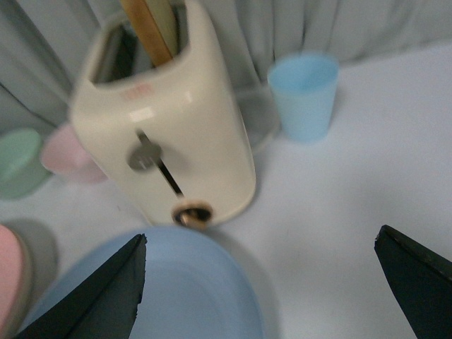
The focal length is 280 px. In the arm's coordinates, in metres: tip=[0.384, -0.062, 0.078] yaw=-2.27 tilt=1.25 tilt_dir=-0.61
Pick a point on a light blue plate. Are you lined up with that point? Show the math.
Light blue plate: pixel (177, 289)
Spot straight below the gripper: (285, 334)
Error right in the image ≈ -0.095 m
Error up in the image ≈ 0.040 m
Image right, in the arm's axes = (cos(yaw), sin(yaw)) = (cos(-2.27), sin(-2.27)) = (-0.644, -0.765)
Image up, in the arm's axes = (-sin(yaw), cos(yaw)) = (0.765, -0.644)
Move = error right · image right + error up · image up = -0.095 · (-0.644, -0.765) + 0.040 · (0.765, -0.644) = (0.092, 0.047) m
New position = tip + move = (0.384, -0.062) + (0.092, 0.047) = (0.476, -0.015) m
Distance to move = √(0.092² + 0.047²) = 0.103 m
Lined up (within 0.02 m)? 0.103 ≥ 0.02, so no
